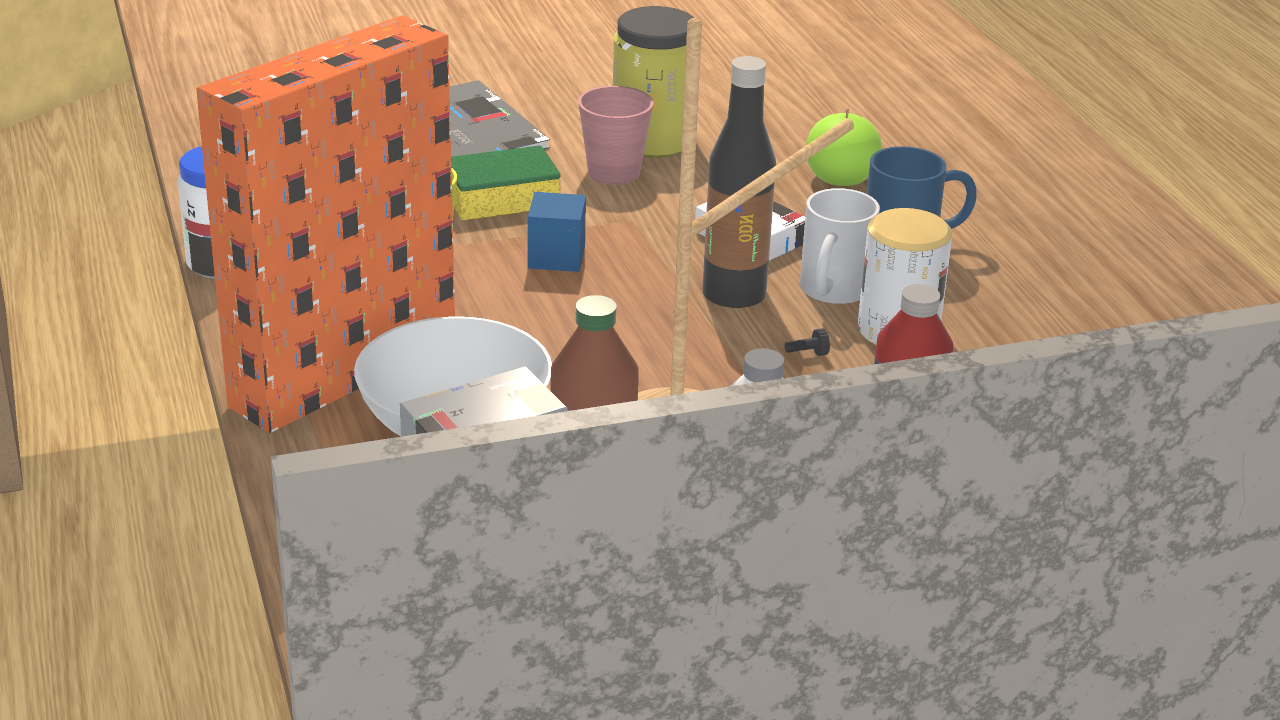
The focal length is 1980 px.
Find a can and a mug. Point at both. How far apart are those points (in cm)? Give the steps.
Can: at (901, 263), depth ≈ 171.7 cm
Mug: at (835, 244), depth ≈ 180.4 cm
Difference across the image ≈ 5.3 cm
Depth difference = 180.4 - 171.7 = 8.7 cm
Total distance = sqrt(difference across the image^2 + depth difference^2) = sqrt(5.3^2 + 8.7^2) = 10.2 cm
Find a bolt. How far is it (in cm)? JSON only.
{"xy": [814, 343], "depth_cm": 174.9}
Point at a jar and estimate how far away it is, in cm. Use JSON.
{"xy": [655, 70], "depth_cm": 201.9}
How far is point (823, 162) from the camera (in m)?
2.002
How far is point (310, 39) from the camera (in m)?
2.312
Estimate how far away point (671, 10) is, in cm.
206.2
